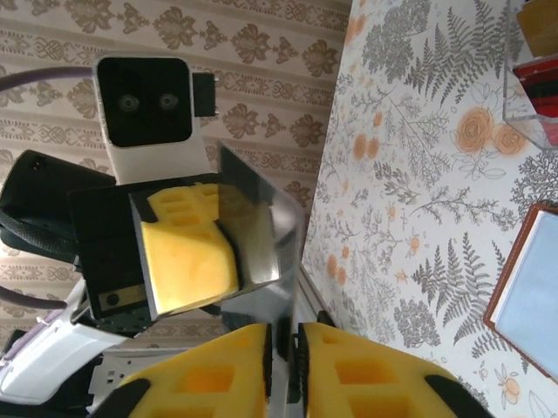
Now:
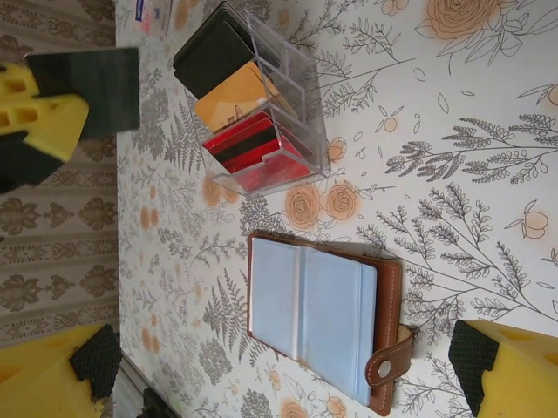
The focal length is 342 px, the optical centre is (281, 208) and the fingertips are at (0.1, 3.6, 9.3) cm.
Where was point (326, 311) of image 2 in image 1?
out of view
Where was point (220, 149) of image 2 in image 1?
[540, 80]
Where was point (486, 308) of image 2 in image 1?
out of view
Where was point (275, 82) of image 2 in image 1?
out of view
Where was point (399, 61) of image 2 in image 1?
out of view
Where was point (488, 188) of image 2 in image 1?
out of view
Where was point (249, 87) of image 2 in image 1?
out of view
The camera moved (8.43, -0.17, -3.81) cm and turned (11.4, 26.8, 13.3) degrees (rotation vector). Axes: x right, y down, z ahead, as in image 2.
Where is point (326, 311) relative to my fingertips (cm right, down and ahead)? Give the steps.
In image 1: out of view, so can't triangulate
Depth ≈ 25.4 cm
Right of the camera = (x - centre x) * depth / focal length = (326 - 281) * 25.4 / 342 = 3.3 cm
Down from the camera = (y - centre y) * depth / focal length = (311 - 208) * 25.4 / 342 = 7.6 cm
From the fingertips = (right, down, depth) - fingertips = (3.3, 7.6, 25.4) - (0.1, 3.6, 9.3) = (3.2, 4.0, 16.1) cm
Between the fingers? no
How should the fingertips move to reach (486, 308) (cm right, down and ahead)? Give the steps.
In image 1: out of view, so can't triangulate
Depth ≈ 18.3 cm
Right of the camera = (x - centre x) * depth / focal length = (486 - 281) * 18.3 / 342 = 11.0 cm
Down from the camera = (y - centre y) * depth / focal length = (308 - 208) * 18.3 / 342 = 5.4 cm
From the fingertips = (right, down, depth) - fingertips = (11.0, 5.4, 18.3) - (0.1, 3.6, 9.3) = (10.9, 1.8, 9.0) cm
Between the fingers? no
